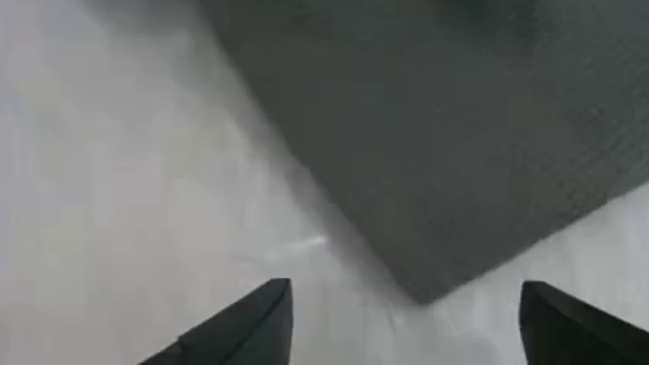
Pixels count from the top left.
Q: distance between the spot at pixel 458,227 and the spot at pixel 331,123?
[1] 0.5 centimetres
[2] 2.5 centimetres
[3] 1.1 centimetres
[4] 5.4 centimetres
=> 4
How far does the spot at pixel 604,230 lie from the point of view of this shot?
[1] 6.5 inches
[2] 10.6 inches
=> 1
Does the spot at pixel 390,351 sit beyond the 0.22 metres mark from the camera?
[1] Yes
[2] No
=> 2
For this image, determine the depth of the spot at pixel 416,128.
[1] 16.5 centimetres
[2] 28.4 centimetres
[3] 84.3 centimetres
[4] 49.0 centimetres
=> 1
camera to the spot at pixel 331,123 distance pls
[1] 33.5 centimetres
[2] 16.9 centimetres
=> 2
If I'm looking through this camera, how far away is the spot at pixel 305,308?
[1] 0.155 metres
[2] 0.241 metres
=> 1
